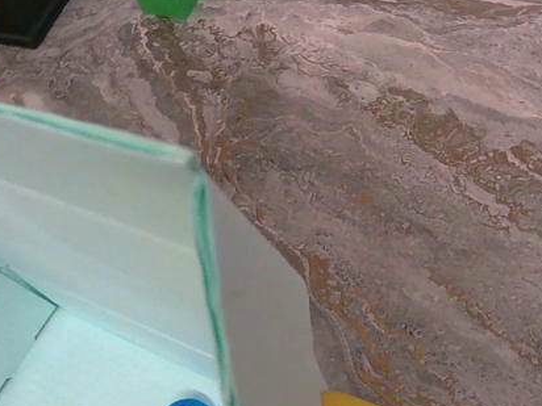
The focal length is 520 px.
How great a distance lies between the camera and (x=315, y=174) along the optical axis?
25.2 cm

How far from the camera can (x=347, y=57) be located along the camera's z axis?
0.285m

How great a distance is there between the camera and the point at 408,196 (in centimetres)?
23.7

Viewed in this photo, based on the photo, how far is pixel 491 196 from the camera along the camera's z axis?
22.9cm

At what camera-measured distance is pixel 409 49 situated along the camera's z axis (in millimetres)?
280

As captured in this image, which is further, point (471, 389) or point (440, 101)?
point (440, 101)

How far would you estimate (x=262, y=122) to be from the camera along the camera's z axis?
0.897ft

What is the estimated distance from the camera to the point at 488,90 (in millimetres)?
258

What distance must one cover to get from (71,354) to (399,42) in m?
0.230

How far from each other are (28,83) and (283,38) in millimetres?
156

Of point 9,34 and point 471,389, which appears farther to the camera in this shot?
point 9,34

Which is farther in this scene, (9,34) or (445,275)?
(9,34)

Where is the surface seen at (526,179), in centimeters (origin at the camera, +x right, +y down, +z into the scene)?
(11.8, -1.1, 23.0)

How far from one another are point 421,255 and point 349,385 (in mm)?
65

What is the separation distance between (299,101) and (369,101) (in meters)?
0.037

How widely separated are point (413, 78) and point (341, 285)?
0.121 m

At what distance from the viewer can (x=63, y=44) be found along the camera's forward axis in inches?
13.07

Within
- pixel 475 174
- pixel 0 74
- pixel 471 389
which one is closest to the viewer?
pixel 471 389

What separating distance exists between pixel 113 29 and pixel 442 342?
0.267 m

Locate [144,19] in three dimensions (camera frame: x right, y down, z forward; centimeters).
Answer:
(-7.9, -11.5, 33.0)

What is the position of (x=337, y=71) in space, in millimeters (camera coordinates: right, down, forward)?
(36, -72, 282)

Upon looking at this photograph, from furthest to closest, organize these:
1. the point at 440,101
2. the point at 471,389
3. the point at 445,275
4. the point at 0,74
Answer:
1. the point at 0,74
2. the point at 440,101
3. the point at 445,275
4. the point at 471,389

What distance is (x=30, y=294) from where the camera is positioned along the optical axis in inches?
9.13
